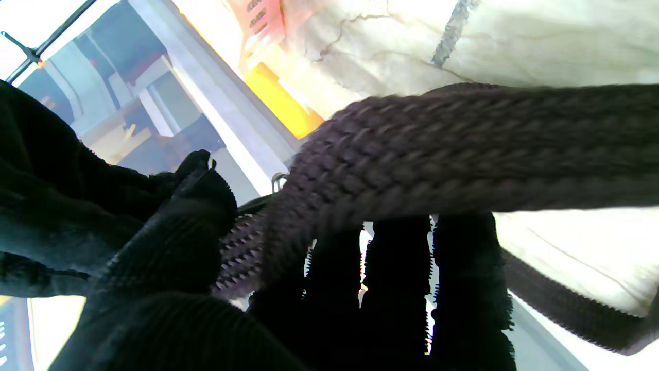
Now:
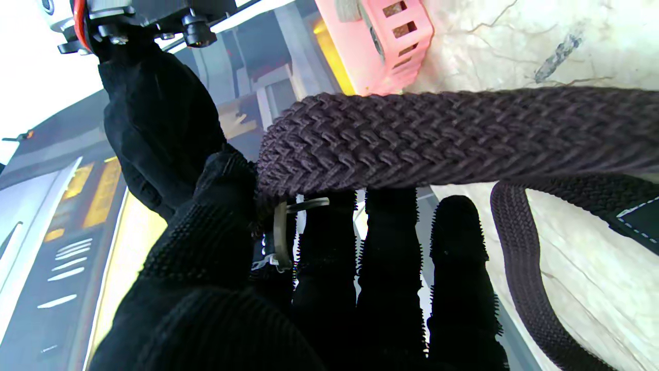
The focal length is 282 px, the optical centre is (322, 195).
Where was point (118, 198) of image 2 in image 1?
hidden
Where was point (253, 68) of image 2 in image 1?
[127, 71]
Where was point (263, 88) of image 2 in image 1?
[145, 90]
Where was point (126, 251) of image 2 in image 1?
[49, 319]
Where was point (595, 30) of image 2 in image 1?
out of view
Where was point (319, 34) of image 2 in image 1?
[188, 12]
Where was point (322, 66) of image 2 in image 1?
[202, 47]
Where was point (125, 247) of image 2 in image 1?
[46, 315]
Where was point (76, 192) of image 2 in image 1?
out of view
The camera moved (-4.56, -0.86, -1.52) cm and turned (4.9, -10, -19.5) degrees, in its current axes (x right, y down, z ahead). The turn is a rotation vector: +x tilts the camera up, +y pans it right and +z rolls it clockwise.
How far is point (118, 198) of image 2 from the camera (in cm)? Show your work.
Same point in image 1: hidden, so can't triangulate
Depth ≈ 66.7 cm
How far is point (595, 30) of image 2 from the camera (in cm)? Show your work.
Same point in image 1: out of view, so can't triangulate
Depth ≈ 13.3 cm
